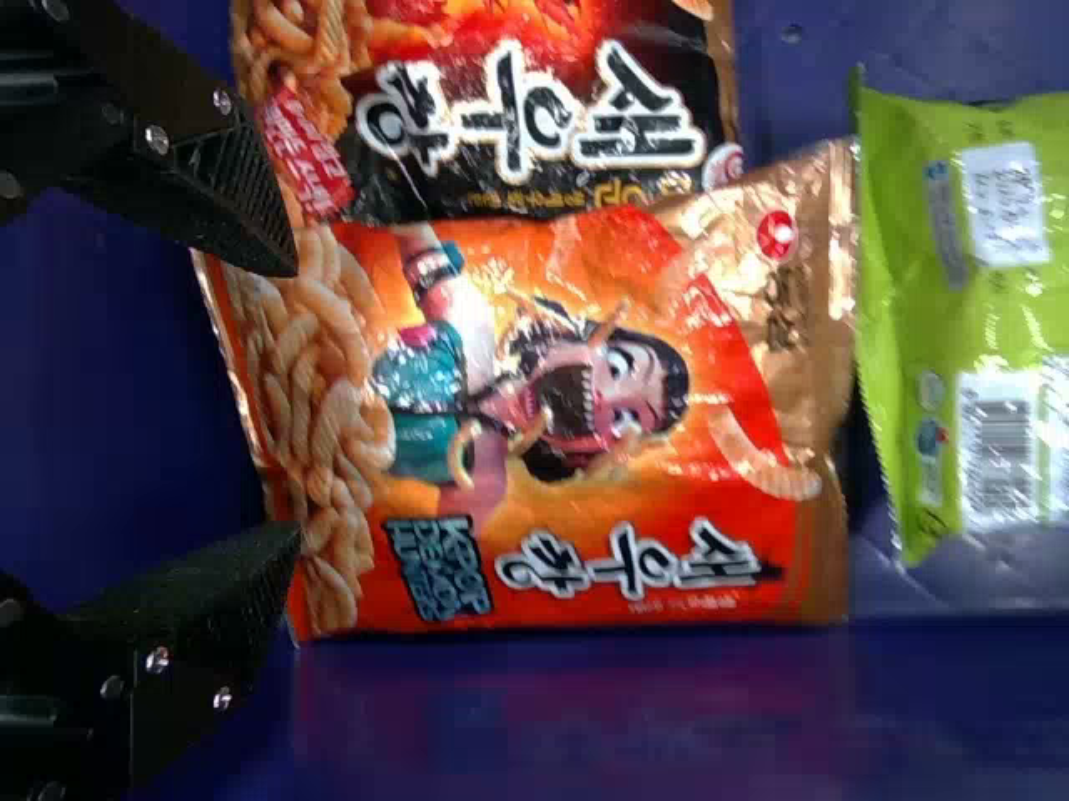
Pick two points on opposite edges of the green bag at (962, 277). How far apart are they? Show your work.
Real size ≈ 14.0 cm
Edge pixels: (962, 104), (962, 534)
Apparent size = 534 − 104 = 430 px
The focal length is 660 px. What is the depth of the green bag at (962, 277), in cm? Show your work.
Distance = focal length × real size / apparent size = 660 × 14.0 / 430 = 21.5 cm
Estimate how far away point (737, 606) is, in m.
0.24
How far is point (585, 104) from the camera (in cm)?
23.5
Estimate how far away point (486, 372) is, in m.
0.21
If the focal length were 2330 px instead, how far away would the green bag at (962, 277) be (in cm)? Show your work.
Distance = focal length × real size / apparent size = 2330 × 14.0 / 430 = 75.9 cm
